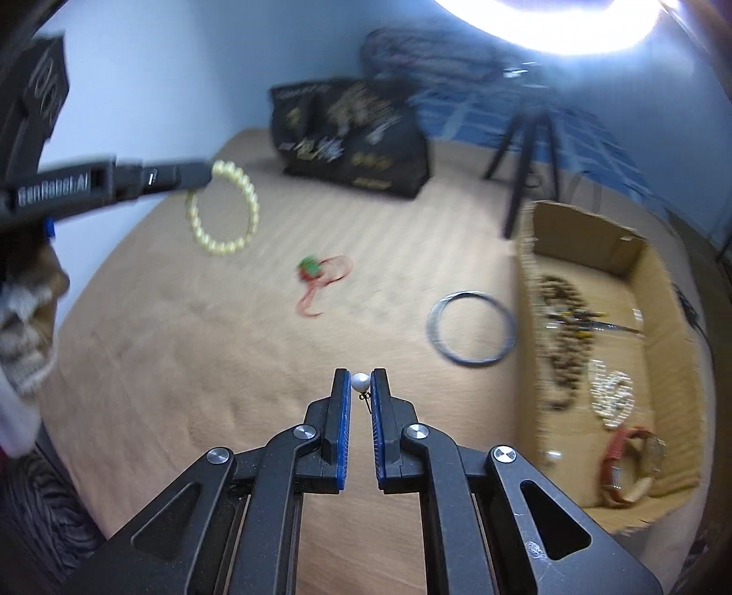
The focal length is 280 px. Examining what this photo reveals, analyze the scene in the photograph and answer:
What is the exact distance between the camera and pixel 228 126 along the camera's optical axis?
1.709 ft

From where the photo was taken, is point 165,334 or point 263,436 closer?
point 263,436

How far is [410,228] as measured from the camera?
0.980 feet

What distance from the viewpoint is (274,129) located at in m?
0.36

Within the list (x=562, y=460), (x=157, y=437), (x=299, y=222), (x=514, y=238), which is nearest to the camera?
(x=562, y=460)

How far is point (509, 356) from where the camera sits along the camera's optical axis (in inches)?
7.80

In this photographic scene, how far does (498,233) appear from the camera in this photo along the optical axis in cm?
28.6

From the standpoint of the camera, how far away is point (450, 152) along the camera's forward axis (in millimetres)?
409

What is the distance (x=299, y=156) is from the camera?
0.36 meters

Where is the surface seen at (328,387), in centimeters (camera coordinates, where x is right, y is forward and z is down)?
(-2.7, 20.1, 6.7)

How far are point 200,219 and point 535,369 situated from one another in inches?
17.54

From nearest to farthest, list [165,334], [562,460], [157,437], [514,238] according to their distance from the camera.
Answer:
1. [562,460]
2. [157,437]
3. [165,334]
4. [514,238]

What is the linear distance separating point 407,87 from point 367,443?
0.33 m

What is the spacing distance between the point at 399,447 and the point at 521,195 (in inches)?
11.54

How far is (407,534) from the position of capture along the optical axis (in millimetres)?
132

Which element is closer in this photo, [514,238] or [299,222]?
[514,238]

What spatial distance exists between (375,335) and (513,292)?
0.13 meters

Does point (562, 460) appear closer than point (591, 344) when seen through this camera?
Yes

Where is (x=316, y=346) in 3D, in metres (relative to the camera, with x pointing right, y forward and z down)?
(-0.039, 0.222, 0.039)

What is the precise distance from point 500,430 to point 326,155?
36.7cm

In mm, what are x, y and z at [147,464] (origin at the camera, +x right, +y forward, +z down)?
(-198, 163, 150)

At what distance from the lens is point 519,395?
17.8 cm

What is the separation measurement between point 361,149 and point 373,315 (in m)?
0.21
